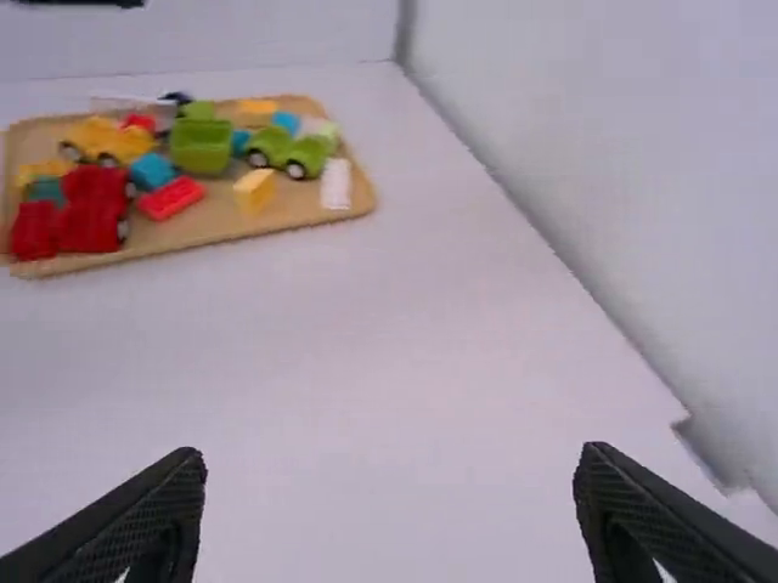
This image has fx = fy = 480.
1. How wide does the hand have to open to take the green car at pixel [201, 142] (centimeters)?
6.7
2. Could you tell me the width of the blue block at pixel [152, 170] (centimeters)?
4.1
